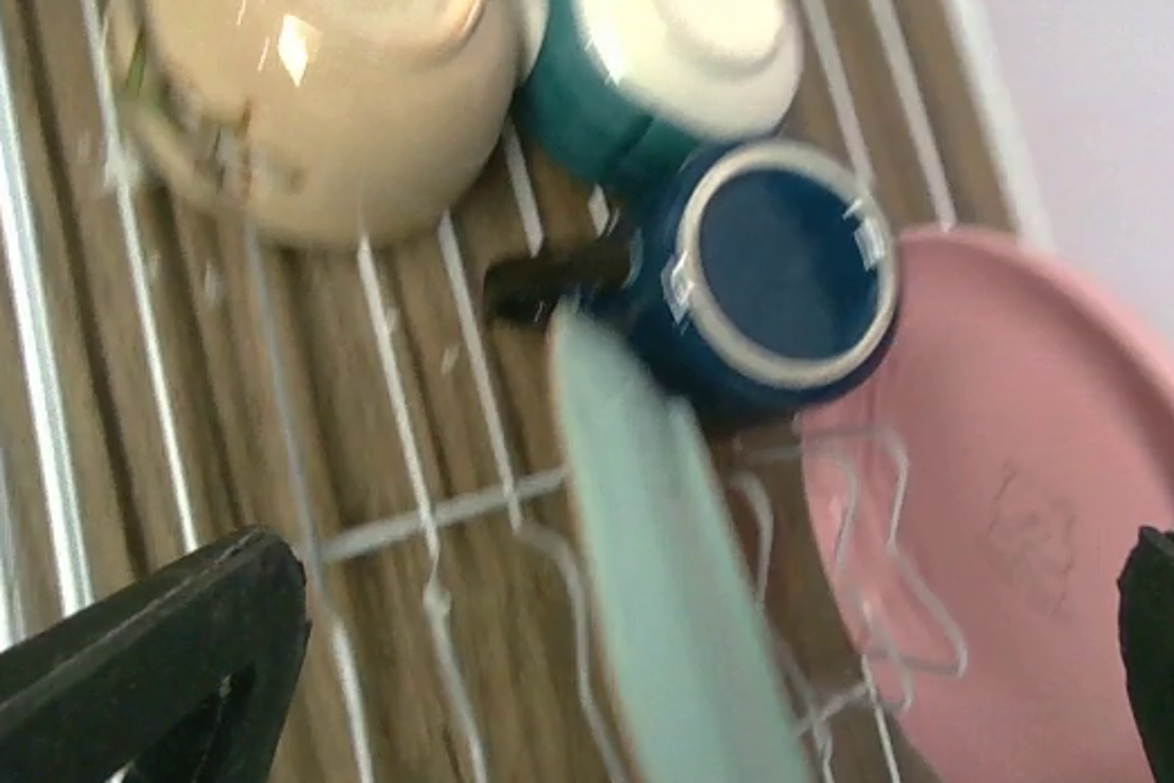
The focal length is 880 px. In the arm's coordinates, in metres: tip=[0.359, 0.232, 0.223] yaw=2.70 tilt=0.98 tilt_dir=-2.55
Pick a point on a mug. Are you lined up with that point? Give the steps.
Mug: pixel (750, 284)
Where the gripper would land, going straight down: (281, 585)
Offset right in the picture ≈ 0.088 m
Offset up in the picture ≈ 0.081 m
Picture right, in the arm's axes = (cos(yaw), sin(yaw)) = (cos(2.70), sin(2.70)) = (-0.904, 0.427)
Picture up, in the arm's axes = (-sin(yaw), cos(yaw)) = (-0.427, -0.904)
Move = offset right * picture right + offset up * picture up = 0.088 * (-0.904, 0.427) + 0.081 * (-0.427, -0.904) = (-0.114, -0.036) m
Goal = tip + move = (0.359, 0.232) + (-0.114, -0.036) = (0.245, 0.196) m
Distance to move = sqrt((-0.114)^2 + (-0.036)^2) = 0.120 m
Lined up (within 0.02 m)? 0.120 >= 0.02, so no
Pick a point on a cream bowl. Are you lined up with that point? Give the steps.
Cream bowl: pixel (313, 37)
Where the gripper would land, going straight down: (281, 585)
Offset right in the picture ≈ -0.030 m, after correcting for the viewing angle (in raw pixels, the point is right of the landing spot)
Offset up in the picture ≈ 0.129 m
Picture right, in the arm's axes = (cos(yaw), sin(yaw)) = (cos(2.70), sin(2.70)) = (-0.904, 0.427)
Picture up, in the arm's axes = (-sin(yaw), cos(yaw)) = (-0.427, -0.904)
Move = offset right * picture right + offset up * picture up = -0.030 * (-0.904, 0.427) + 0.129 * (-0.427, -0.904) = (-0.028, -0.129) m
Goal = tip + move = (0.359, 0.232) + (-0.028, -0.129) = (0.331, 0.103) m
Distance to move = sqrt((-0.028)^2 + (-0.129)^2) = 0.132 m
Lined up (within 0.02 m)? 0.132 >= 0.02, so no
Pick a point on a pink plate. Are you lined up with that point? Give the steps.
Pink plate: pixel (1053, 430)
Where the gripper would land, going straight down: (281, 585)
Offset right in the picture ≈ 0.181 m
Offset up in the picture ≈ 0.046 m
Picture right, in the arm's axes = (cos(yaw), sin(yaw)) = (cos(2.70), sin(2.70)) = (-0.904, 0.427)
Picture up, in the arm's axes = (-sin(yaw), cos(yaw)) = (-0.427, -0.904)
Move = offset right * picture right + offset up * picture up = 0.181 * (-0.904, 0.427) + 0.046 * (-0.427, -0.904) = (-0.183, 0.036) m
Goal = tip + move = (0.359, 0.232) + (-0.183, 0.036) = (0.176, 0.268) m
Distance to move = sqrt((-0.183)^2 + 0.036^2) = 0.187 m
Lined up (within 0.02 m)? 0.187 >= 0.02, so no
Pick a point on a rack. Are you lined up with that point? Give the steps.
Rack: pixel (124, 300)
Where the gripper would land, going straight down: (281, 585)
Offset right in the picture ≈ -0.053 m
Offset up in the picture ≈ 0.075 m
Picture right, in the arm's axes = (cos(yaw), sin(yaw)) = (cos(2.70), sin(2.70)) = (-0.904, 0.427)
Picture up, in the arm's axes = (-sin(yaw), cos(yaw)) = (-0.427, -0.904)
Move = offset right * picture right + offset up * picture up = -0.053 * (-0.904, 0.427) + 0.075 * (-0.427, -0.904) = (0.016, -0.090) m
Goal = tip + move = (0.359, 0.232) + (0.016, -0.090) = (0.375, 0.142) m
Distance to move = sqrt(0.016^2 + (-0.090)^2) = 0.091 m
Lined up (within 0.02 m)? 0.091 >= 0.02, so no
